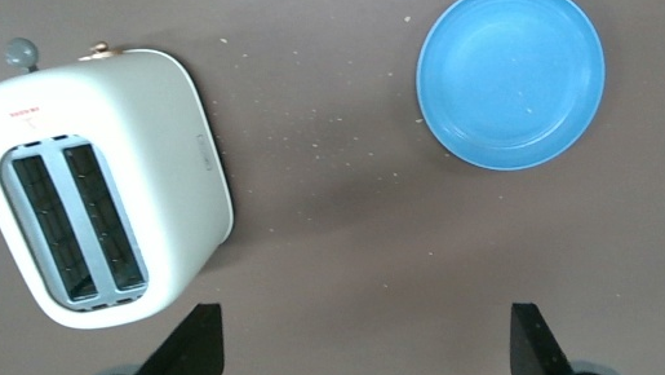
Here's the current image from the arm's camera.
how much further does the gripper need to advance to be level with the blue plate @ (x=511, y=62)

roughly 387 millimetres

How far are the gripper fingertips from the toaster?

roughly 357 millimetres

Right or left: which way to slide the gripper toward the blue plate?

right

In the wrist camera's image, what's the vertical gap between the blue plate and the gripper's pointing direction?

up by 97 millimetres

